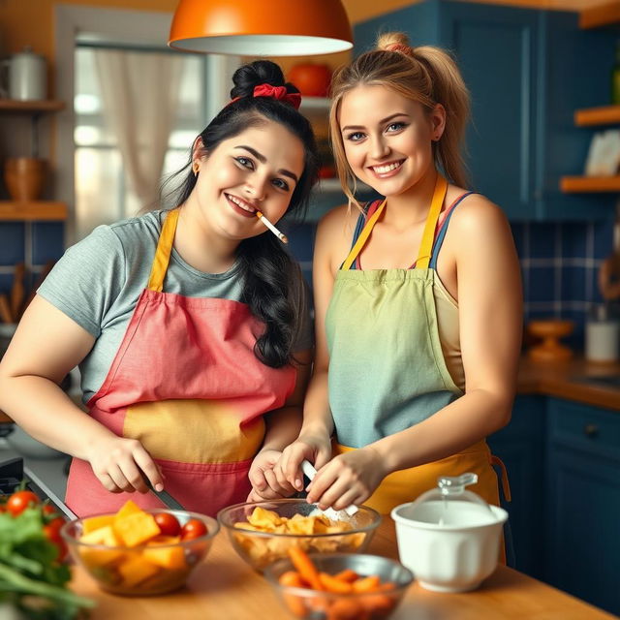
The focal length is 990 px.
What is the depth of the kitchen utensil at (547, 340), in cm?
382.4
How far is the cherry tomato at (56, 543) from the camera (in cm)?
120.1
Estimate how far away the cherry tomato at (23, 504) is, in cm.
126.4
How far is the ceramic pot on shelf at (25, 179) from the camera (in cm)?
325.8
